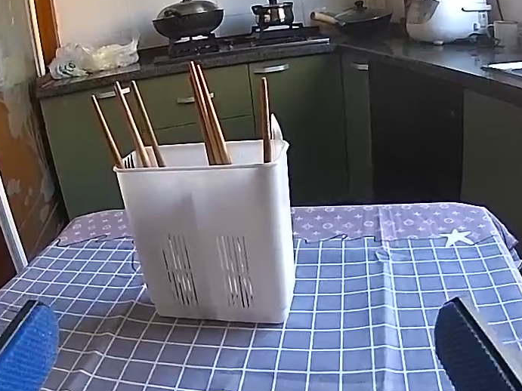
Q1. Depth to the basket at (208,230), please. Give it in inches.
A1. 15.1 in.

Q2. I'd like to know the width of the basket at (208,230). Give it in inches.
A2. 5.5 in.

